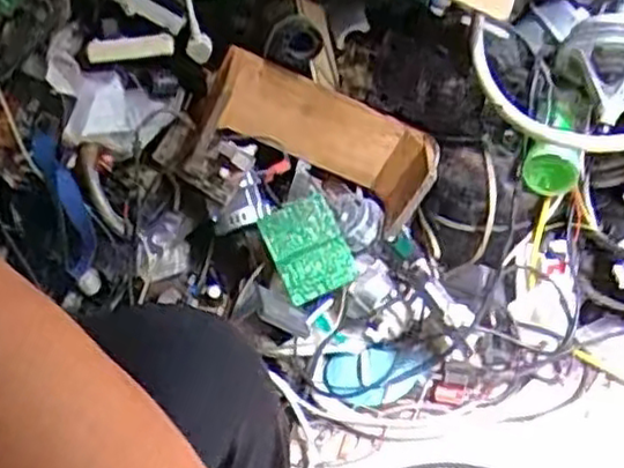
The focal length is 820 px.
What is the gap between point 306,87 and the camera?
1050 millimetres

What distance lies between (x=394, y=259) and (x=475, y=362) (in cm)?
16.8

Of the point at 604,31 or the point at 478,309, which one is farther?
the point at 478,309

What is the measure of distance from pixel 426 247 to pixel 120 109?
0.448 metres

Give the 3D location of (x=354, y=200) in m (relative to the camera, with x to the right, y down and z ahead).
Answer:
(0.057, -0.045, 1.112)

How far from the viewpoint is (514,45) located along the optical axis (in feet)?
3.462

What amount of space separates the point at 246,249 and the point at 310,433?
0.863 feet

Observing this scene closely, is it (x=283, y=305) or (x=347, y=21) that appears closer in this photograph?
(x=283, y=305)

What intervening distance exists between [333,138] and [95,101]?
0.308m

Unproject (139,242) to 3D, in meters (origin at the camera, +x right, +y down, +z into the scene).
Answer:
(-0.226, 0.011, 1.068)

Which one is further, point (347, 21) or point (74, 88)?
point (347, 21)

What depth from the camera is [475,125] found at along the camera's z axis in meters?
1.083

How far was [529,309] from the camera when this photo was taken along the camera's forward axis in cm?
110.0

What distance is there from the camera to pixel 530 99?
3.360 ft

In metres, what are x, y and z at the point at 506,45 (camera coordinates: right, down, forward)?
(0.248, -0.240, 1.058)

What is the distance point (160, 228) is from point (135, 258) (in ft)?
0.211

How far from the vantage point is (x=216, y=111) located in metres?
1.045

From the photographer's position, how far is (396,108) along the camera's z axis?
1.167m

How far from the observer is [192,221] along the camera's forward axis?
1.102 meters

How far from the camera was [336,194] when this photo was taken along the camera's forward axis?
111.9 centimetres
